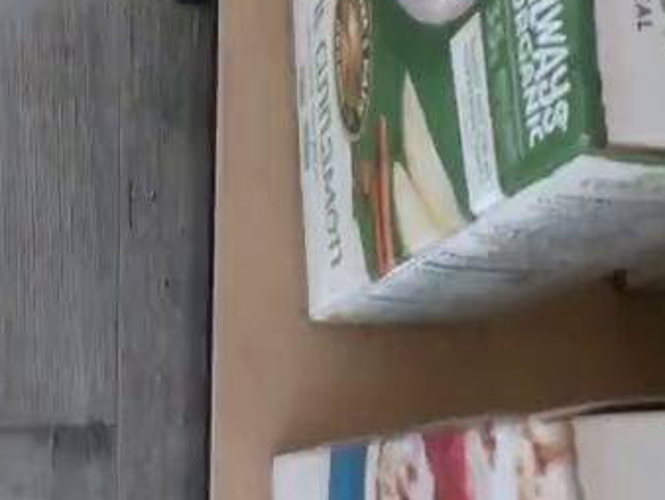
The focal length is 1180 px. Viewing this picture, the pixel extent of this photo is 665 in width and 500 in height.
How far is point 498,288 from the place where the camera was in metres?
0.309

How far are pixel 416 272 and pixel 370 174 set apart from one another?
0.094ft

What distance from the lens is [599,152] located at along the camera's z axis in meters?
0.192

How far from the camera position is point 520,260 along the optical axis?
273mm

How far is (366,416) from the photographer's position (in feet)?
1.243

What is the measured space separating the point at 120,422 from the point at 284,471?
0.382 ft

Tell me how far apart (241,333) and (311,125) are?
0.071m

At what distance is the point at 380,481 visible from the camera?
256mm

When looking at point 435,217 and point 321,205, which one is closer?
point 435,217

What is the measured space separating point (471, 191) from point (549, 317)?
173mm

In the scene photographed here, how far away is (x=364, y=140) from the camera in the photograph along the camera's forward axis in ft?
0.994

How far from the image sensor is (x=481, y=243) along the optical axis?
256 millimetres

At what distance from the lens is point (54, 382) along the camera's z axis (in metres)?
0.438

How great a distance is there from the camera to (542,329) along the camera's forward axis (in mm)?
397

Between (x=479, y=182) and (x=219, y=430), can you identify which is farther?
(x=219, y=430)

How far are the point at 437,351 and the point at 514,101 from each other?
0.184m

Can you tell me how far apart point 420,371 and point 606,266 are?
0.353 feet

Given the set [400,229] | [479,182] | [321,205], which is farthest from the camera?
[321,205]

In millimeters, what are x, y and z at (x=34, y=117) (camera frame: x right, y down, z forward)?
(-116, -52, 459)

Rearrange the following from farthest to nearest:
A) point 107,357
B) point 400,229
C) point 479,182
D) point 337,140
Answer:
point 107,357
point 337,140
point 400,229
point 479,182

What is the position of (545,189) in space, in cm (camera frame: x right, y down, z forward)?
(3.9, -1.1, 21.4)

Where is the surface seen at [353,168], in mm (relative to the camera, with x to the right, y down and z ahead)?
(6, -22, 314)

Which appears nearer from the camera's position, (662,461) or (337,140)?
(662,461)
